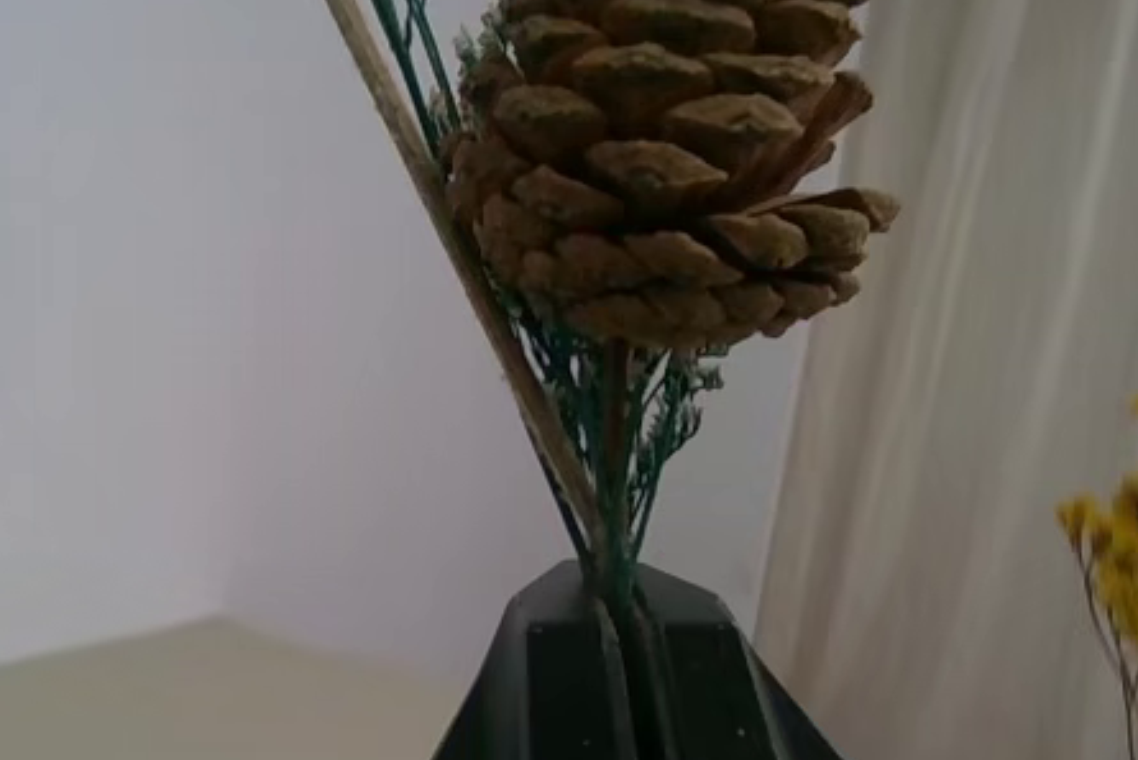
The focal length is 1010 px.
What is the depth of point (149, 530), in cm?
75.2
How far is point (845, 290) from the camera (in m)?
0.094
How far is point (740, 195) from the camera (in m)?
0.087
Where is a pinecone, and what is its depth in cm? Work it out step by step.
Location: (658, 95)
Edge pixels: (471, 124), (845, 124)
Size in pixels = 845 - 471 = 374 px
Real size ≈ 3.4 cm
Distance = focal length * real size / size in pixels = 1010 * 3.4 / 374 = 9.2 cm
